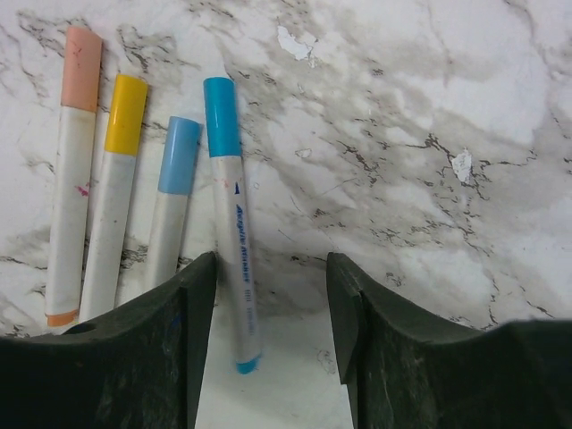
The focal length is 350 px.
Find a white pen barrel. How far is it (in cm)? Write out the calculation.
Location: (233, 237)
Edge pixels: (225, 156), (246, 362)
Size in the image = sqrt((246 - 225)^2 + (362 - 156)^2) = 207 px
Real size ≈ 8.7 cm
Distance = focal length * real size / size in the image = 350 * 8.7 / 207 = 14.7 cm
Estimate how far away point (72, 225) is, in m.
0.146
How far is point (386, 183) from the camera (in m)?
0.148
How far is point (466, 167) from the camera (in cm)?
14.6
